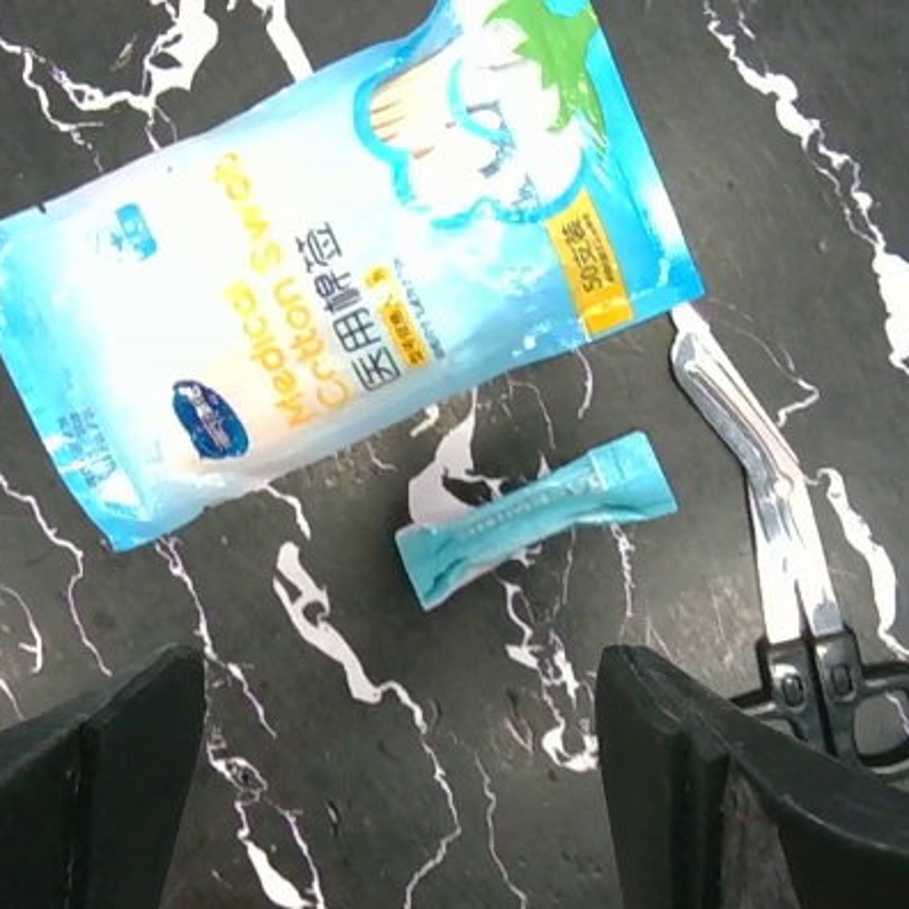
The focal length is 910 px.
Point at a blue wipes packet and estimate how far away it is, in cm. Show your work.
Location: (437, 216)
Opposite edges: (20, 393), (635, 120)
Apparent size = √((635 - 20)² + (393 - 120)²) = 673 px
Real size ≈ 17.6 cm
Depth = focal length · real size / apparent size = 910 · 17.6 / 673 = 23.8 cm
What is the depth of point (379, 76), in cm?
21.5
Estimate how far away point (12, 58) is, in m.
0.23
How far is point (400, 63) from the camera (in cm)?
21.4
